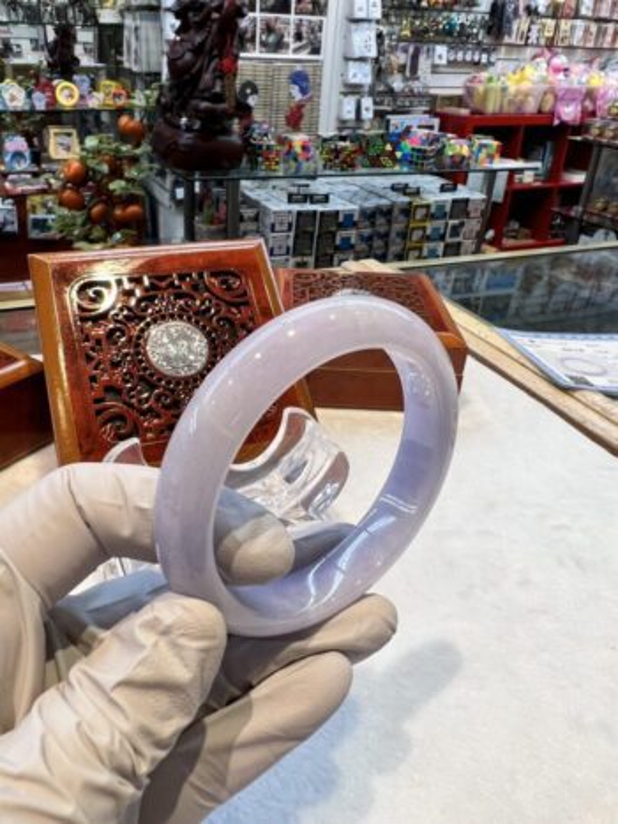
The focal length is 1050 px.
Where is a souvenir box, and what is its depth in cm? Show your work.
Location: (147, 339)
Edge pixels: (48, 389), (271, 279)
Size in the image = √((271 - 48)² + (389 - 279)²) = 249 px
Physical size ≈ 11.5 cm
Depth = focal length × physical size / size in the image = 1050 × 11.5 / 249 = 48.5 cm
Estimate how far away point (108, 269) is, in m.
0.493
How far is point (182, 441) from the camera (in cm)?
35.7
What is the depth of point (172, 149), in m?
0.714
